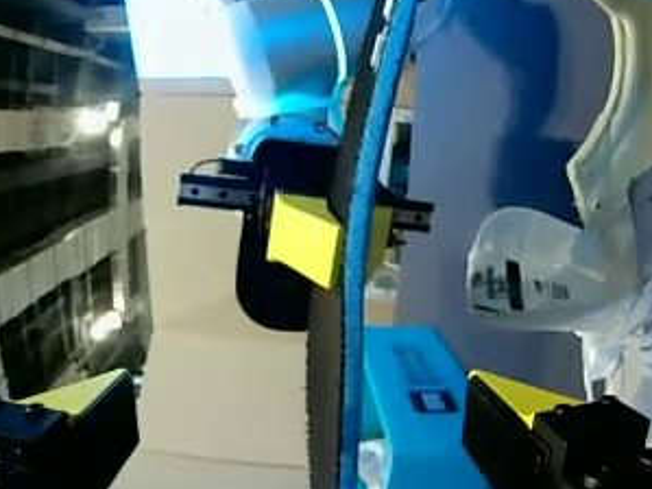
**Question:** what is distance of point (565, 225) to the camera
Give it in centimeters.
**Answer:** 21.0 cm

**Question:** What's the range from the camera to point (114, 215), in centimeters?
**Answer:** 670.4 cm

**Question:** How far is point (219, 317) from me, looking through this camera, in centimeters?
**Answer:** 278.1 cm

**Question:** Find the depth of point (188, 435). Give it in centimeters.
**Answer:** 243.6 cm

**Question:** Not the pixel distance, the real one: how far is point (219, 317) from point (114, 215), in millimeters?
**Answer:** 4820 mm

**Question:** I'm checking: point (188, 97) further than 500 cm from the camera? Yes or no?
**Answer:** No

